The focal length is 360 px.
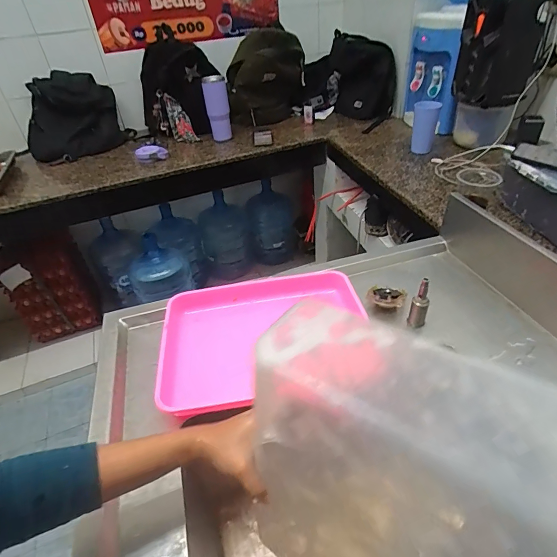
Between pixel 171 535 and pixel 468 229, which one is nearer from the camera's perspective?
pixel 171 535

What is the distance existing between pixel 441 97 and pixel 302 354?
137.2cm

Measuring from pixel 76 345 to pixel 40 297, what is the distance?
0.272 metres

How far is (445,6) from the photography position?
1253 millimetres

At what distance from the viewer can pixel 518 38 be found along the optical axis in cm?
100.2

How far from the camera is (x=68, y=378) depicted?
1.617 metres

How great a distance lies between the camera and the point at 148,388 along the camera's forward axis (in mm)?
573

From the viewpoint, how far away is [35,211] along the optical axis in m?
1.148

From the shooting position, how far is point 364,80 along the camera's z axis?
1.601 meters

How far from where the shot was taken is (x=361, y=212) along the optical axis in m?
1.338

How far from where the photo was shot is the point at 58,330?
1.742 metres

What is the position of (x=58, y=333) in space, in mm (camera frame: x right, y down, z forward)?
(-1056, 262, 1747)

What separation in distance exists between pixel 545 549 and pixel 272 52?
5.141ft

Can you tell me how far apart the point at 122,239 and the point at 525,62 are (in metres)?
1.657

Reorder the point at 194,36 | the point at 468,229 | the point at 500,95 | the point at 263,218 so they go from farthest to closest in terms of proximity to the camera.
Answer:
the point at 263,218 → the point at 194,36 → the point at 500,95 → the point at 468,229

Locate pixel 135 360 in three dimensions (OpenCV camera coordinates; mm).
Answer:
(-245, 141, 622)

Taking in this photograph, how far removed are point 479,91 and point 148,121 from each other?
4.360 ft

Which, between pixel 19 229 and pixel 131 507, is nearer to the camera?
pixel 131 507

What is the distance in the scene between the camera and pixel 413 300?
2.056 feet

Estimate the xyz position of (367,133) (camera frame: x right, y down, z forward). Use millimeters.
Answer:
(355, -575, 1448)

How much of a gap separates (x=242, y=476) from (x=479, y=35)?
1.237 m

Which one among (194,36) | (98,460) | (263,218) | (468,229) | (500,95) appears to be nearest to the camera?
(98,460)
